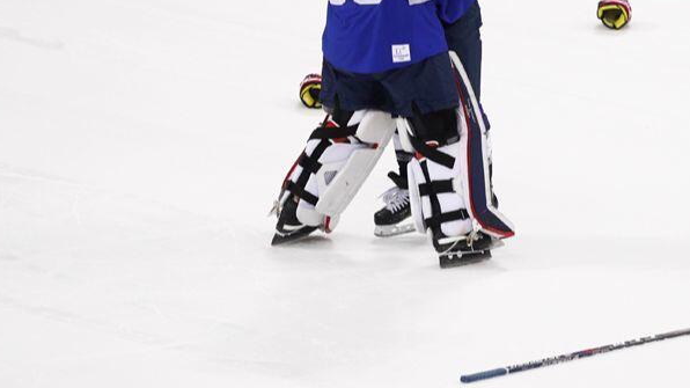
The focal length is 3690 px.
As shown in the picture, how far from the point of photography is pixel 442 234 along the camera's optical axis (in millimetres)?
11637

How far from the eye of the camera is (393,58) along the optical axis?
37.2ft

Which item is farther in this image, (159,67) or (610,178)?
(159,67)

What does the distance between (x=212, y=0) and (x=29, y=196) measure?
5709 mm

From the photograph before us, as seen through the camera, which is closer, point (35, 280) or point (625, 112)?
point (35, 280)

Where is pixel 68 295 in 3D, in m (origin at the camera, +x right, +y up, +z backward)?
(-0.83, -0.31, -11.09)

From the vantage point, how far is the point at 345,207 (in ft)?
40.0

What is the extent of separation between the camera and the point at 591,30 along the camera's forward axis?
58.0 ft

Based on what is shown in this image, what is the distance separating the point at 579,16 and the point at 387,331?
7753mm

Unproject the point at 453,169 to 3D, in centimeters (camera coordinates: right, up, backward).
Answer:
(34, 8, -1162)

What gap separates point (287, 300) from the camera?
11.1 meters

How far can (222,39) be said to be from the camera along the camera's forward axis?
56.4 ft

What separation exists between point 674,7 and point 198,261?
7.22 m

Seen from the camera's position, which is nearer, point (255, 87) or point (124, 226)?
point (124, 226)

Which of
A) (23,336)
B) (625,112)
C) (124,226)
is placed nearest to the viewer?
(23,336)

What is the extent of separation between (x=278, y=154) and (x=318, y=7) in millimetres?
4560

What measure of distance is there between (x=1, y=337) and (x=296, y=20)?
25.0 ft

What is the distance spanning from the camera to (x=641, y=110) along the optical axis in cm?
1516

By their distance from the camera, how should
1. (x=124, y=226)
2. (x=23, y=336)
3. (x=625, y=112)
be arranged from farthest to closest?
(x=625, y=112)
(x=124, y=226)
(x=23, y=336)

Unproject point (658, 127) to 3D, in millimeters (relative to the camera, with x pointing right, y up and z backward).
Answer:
(1249, 263, -14700)

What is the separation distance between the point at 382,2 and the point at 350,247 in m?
1.13

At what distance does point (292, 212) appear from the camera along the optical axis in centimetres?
1192

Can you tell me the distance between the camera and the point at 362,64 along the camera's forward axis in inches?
450
